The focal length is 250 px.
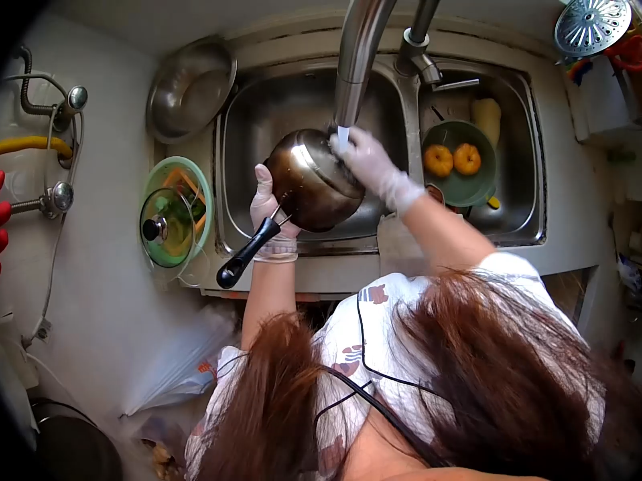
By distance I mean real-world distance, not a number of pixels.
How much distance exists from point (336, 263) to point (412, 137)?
0.30m

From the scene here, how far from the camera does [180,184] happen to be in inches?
18.18

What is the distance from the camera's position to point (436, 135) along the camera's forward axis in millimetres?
901

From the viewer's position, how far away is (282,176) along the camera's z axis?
0.34 meters

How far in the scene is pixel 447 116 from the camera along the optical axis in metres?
0.54

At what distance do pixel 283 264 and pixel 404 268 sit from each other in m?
0.23

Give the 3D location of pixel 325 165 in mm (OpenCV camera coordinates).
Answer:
(5, -107, 341)

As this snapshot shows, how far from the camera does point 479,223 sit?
55.6 centimetres

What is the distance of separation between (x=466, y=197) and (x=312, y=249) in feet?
1.39

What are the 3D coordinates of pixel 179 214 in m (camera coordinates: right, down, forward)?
(-0.318, -0.056, 0.485)

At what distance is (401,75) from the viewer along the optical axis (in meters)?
0.42

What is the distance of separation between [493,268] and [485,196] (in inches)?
13.80

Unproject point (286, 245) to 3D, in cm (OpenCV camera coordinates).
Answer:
(-5.1, 0.7, 36.2)

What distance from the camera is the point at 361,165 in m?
0.34

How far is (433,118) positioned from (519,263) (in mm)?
474

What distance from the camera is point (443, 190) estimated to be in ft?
1.83

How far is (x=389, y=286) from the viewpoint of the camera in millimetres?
322
